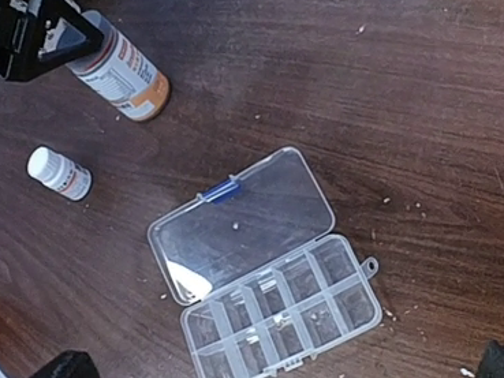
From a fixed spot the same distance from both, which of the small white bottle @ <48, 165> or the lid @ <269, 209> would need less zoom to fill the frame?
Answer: the lid
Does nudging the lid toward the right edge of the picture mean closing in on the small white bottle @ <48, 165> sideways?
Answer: no
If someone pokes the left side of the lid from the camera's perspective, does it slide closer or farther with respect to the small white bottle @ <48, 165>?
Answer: farther
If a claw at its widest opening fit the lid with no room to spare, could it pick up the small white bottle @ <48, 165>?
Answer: yes
